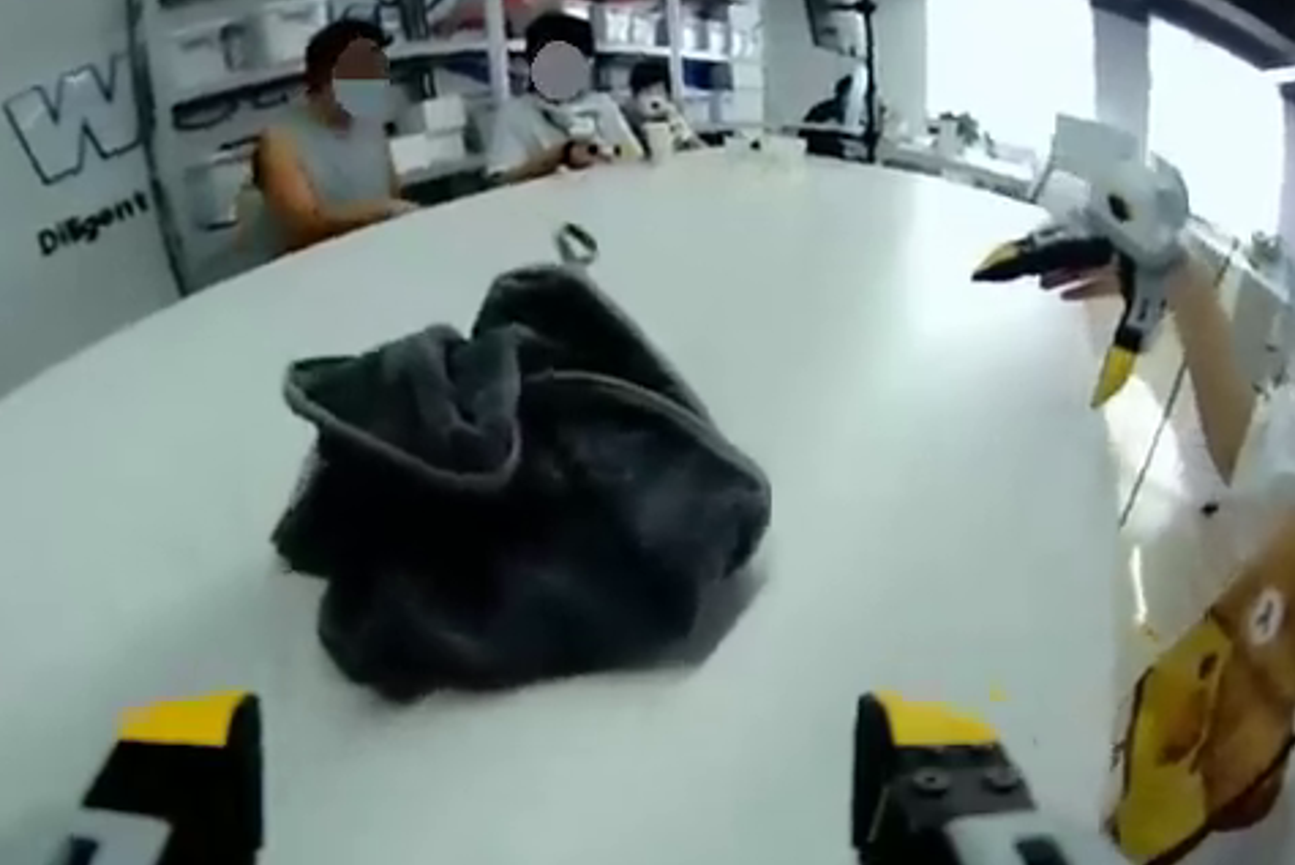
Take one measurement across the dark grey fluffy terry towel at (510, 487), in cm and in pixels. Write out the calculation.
True span: about 17.1 cm
Edges: (443, 328), (588, 672)
Apparent span = sqrt((588 - 443)^2 + (672 - 328)^2) = 373 px
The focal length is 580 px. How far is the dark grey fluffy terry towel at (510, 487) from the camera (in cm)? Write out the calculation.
Depth = focal length * true span / apparent span = 580 * 17.1 / 373 = 26.6 cm
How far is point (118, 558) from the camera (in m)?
0.304
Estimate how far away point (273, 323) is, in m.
0.644
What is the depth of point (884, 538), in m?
0.285
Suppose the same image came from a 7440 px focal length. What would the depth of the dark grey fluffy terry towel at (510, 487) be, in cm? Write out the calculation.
Depth = focal length * true span / apparent span = 7440 * 17.1 / 373 = 341.1 cm
